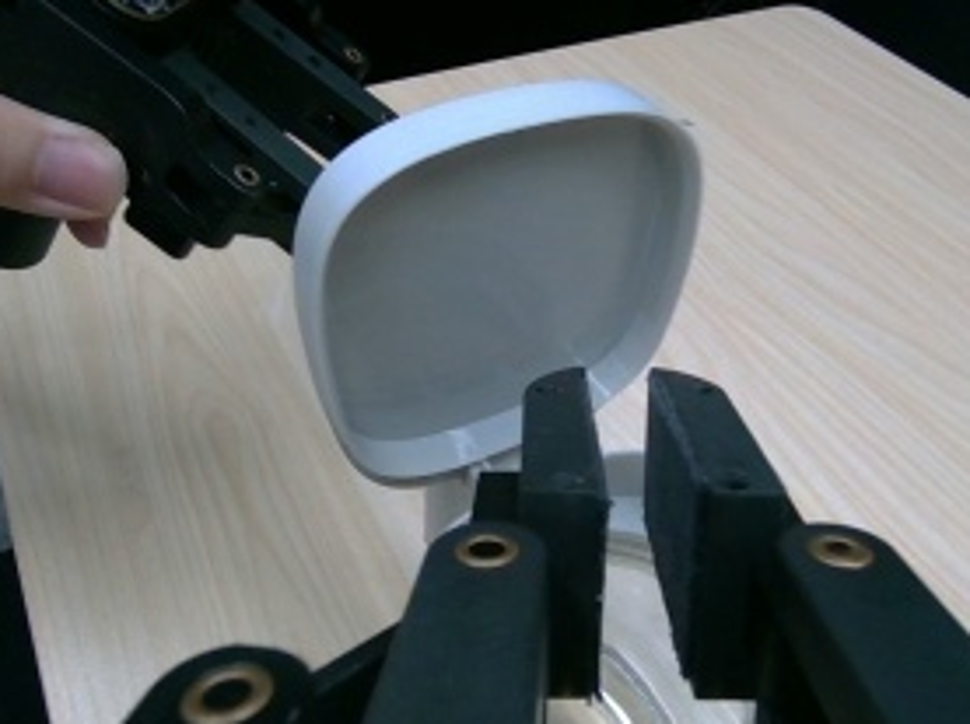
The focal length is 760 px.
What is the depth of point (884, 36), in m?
1.462
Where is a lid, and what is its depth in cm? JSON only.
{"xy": [499, 222], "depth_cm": 13.3}
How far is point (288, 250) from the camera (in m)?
0.172
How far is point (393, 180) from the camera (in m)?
0.116
